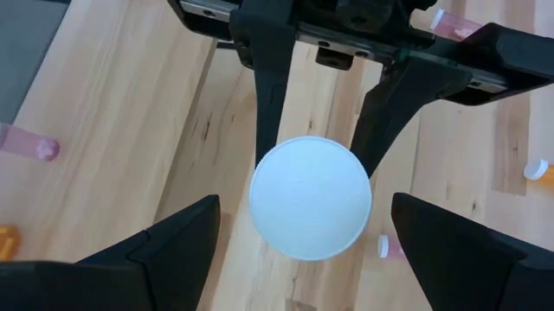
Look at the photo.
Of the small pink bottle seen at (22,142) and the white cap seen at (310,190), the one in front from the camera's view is the white cap.
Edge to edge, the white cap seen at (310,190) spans 4.0 centimeters.
